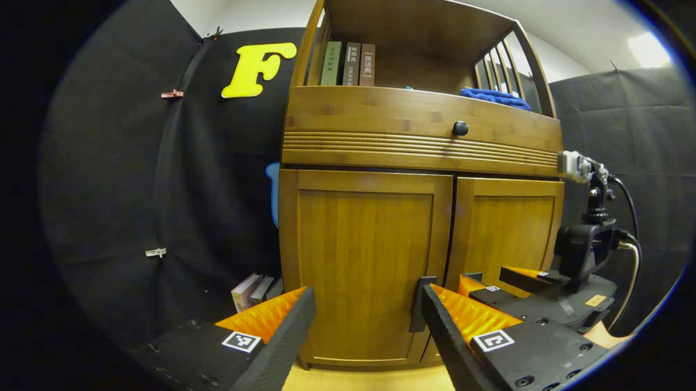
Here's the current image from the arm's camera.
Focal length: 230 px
Operator: Is it more than 580 mm from the camera to the surface at [332, 142]?
Robot: no
Operator: Which one is deeper in the image, the blue cloth seen at [496, 97] or the dark knob seen at [460, 128]?
Robot: the blue cloth
Operator: Estimate the camera's range to the surface at [421, 198]. Roughly is fine.
Robot: 339 mm
Operator: Given the surface at [236, 46] and the surface at [473, 141], return the one closer to the camera.
Robot: the surface at [473, 141]
